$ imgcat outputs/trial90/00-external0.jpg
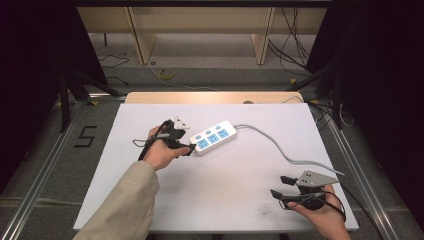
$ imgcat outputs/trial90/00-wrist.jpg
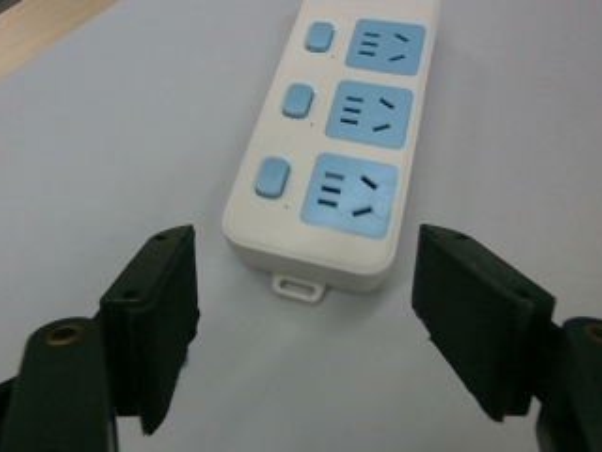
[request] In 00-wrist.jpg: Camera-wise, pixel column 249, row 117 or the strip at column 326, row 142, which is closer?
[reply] The strip at column 326, row 142
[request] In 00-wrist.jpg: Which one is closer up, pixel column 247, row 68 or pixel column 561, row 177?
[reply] Pixel column 561, row 177
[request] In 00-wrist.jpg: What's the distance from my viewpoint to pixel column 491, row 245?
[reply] 7.6 in
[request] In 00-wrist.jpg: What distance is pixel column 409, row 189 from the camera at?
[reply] 8.1 in
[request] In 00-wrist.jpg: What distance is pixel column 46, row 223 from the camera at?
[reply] 8.0 in
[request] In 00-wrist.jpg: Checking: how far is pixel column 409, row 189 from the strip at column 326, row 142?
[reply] 2.1 in
